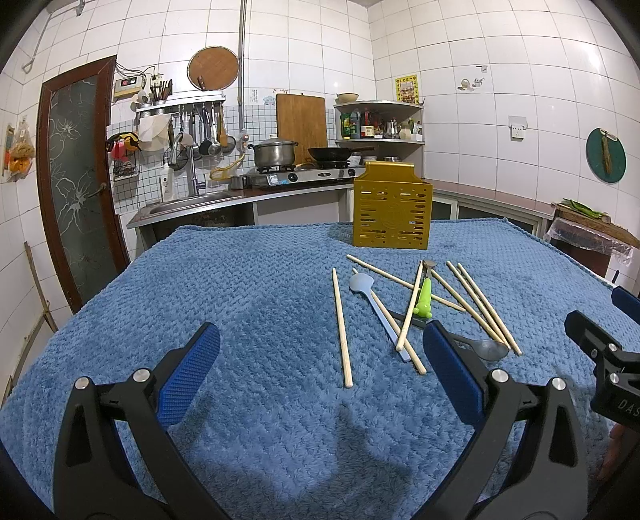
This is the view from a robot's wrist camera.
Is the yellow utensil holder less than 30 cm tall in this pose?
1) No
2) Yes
2
